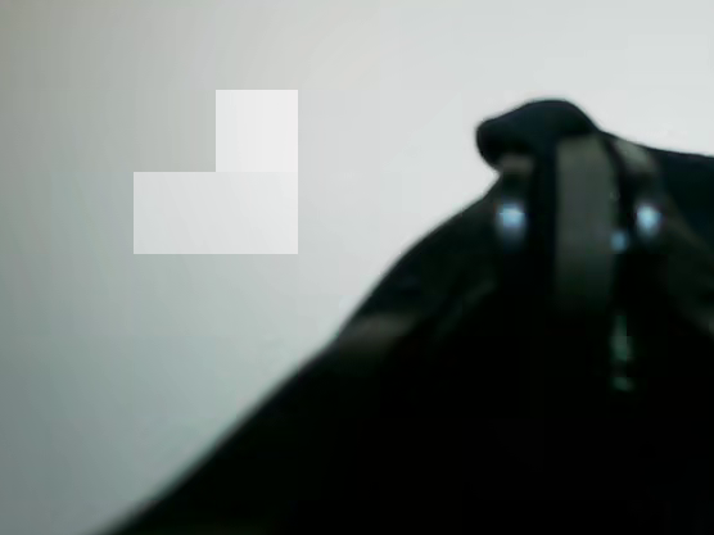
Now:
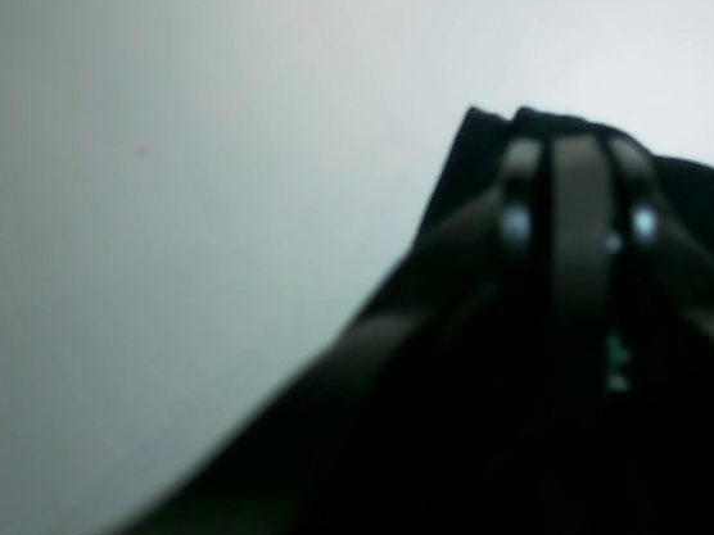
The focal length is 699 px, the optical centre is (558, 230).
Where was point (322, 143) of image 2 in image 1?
out of view
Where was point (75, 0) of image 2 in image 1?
[30, 381]
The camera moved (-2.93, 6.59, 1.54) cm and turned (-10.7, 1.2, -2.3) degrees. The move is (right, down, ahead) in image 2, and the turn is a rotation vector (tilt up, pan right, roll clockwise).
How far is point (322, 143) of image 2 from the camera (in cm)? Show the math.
In image 1: out of view, so can't triangulate
Depth by eye ~ 18.3 cm
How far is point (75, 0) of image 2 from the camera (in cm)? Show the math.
In image 1: (30, 381)
Lens distortion: small
Without the rotation = (30, 381) rotated by (10.7, -1.2, 2.3) degrees = (14, 228)
Disparity in y = 228 - 0 = 228 px
Pixels from centre = 228 - 230 = -2 px
Depth = (focal length * move down - pixels from centre * move ahead) / disparity = (699 * 6.59 - (-2) * 1.54) / 228 = (4606.41 - (-3.08)) / 228 = 4609.49 / 228 = 20.2 cm
